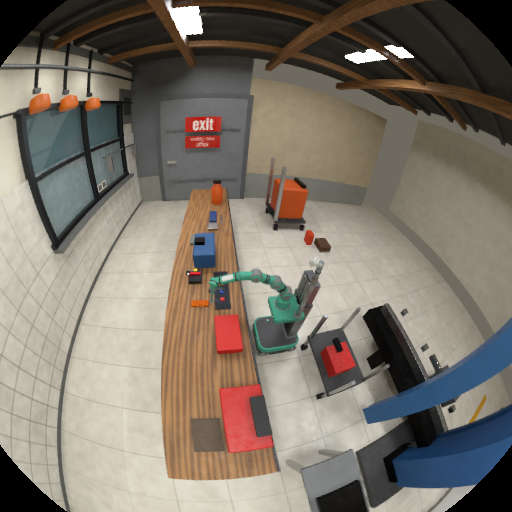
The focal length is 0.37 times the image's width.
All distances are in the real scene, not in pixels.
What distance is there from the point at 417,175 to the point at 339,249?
5.81m

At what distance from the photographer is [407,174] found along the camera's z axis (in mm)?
6022

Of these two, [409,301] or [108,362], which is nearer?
[108,362]

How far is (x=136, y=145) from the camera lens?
3975mm

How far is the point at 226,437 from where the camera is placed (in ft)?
2.76

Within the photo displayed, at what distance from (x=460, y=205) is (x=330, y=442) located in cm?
782.2

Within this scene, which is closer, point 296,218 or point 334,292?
point 334,292

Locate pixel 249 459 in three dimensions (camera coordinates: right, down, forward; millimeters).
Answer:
(-46, 1430, 799)

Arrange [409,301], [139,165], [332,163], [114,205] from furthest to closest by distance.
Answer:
[332,163], [139,165], [114,205], [409,301]

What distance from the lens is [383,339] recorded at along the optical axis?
75.79 inches

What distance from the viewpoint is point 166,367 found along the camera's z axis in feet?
4.21

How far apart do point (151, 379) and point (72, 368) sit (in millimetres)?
1399

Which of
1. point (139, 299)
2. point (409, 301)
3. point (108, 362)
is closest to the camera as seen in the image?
point (108, 362)

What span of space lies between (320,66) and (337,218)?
15.003 ft

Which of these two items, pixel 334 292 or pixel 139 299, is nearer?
pixel 139 299

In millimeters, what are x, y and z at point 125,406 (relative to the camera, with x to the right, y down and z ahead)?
(-1609, 1856, 1447)

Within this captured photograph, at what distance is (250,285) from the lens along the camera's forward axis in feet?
10.72

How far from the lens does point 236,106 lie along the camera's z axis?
3.99 metres

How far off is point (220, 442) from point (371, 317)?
2.30 metres

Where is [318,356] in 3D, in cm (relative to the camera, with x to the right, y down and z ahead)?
(76.6, 123.1, 204.4)

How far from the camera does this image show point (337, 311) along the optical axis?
298.6 centimetres

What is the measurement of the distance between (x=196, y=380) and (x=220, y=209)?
2.81 metres

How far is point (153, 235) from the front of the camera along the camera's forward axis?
4.06m
